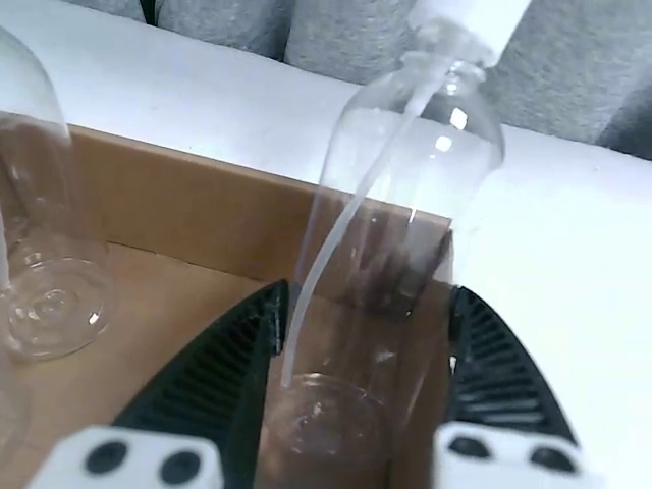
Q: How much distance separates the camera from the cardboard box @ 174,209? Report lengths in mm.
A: Around 180mm.
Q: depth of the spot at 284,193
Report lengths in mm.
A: 164mm, roughly.
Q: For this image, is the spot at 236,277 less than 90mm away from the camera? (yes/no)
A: No.
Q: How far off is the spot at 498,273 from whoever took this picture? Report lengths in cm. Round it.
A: Somewhere near 22cm.
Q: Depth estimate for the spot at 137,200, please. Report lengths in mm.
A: 179mm from the camera.
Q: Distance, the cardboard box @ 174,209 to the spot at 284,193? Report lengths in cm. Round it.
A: ~5cm
